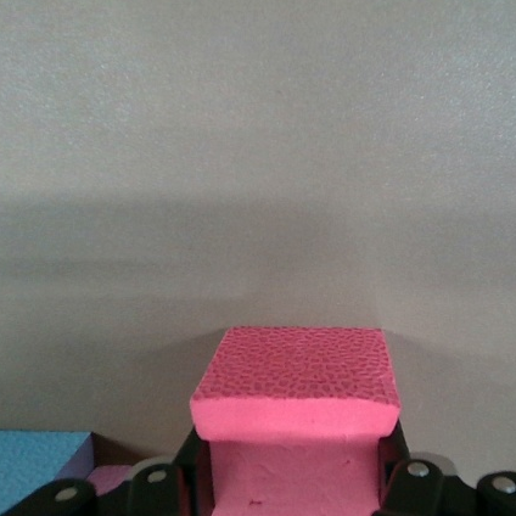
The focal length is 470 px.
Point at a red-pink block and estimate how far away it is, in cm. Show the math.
Location: (276, 383)
Edge pixels: (198, 384), (394, 384)
Size in pixels = 394 - 198 = 196 px
Actual size ≈ 5.7 cm
Distance = focal length × actual size / size in pixels = 470 × 5.7 / 196 = 13.7 cm
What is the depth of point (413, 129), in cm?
17.1
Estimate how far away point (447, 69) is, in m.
0.167
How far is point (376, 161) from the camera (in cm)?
17.2
